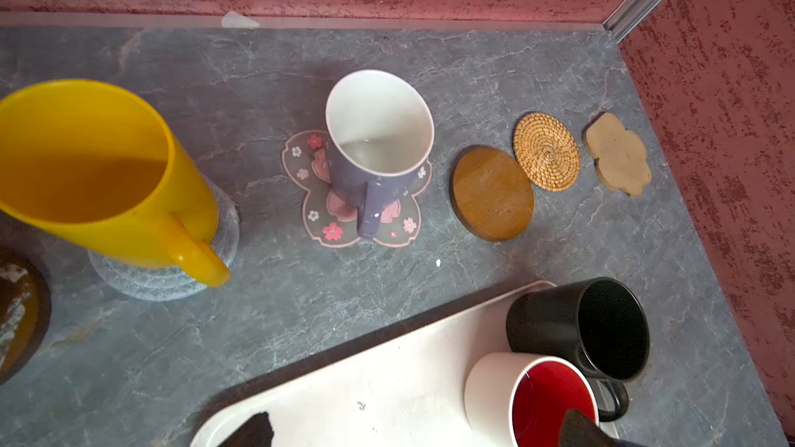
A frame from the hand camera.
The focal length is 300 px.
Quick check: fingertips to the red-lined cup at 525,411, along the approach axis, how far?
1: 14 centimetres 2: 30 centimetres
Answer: 1
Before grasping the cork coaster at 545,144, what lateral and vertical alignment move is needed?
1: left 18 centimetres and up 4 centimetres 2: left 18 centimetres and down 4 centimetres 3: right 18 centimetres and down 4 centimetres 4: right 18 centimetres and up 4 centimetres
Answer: 4
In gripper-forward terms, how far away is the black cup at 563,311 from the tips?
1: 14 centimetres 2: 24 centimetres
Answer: 1
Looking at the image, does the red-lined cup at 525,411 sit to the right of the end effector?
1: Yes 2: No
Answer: 1
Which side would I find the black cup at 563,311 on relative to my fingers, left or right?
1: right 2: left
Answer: 1
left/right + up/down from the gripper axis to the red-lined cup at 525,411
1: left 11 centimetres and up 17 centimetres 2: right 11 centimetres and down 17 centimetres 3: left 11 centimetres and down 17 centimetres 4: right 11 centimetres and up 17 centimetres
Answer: 2
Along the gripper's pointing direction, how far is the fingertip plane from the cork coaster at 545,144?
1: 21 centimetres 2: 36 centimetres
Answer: 2
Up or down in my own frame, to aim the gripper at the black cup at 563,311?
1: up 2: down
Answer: 2
